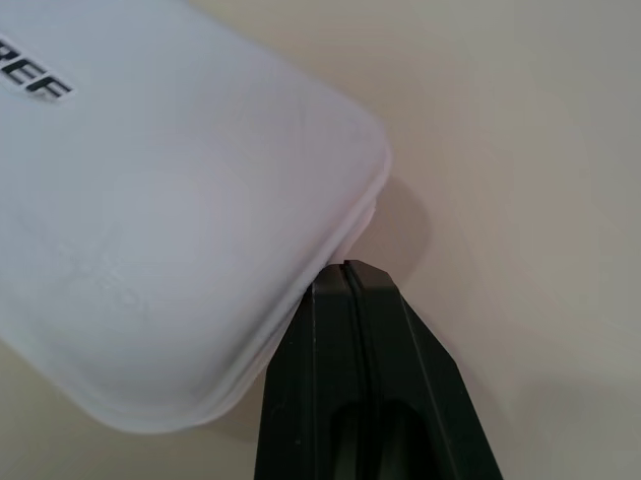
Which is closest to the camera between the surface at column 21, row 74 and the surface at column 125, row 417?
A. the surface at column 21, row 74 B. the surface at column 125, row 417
B
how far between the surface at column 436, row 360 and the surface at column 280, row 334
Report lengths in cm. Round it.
3 cm.
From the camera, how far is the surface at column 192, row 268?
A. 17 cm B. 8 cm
B
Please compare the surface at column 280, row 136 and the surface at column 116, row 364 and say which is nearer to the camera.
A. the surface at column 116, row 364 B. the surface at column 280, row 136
A
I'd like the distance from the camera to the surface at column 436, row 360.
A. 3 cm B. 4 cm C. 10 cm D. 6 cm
D
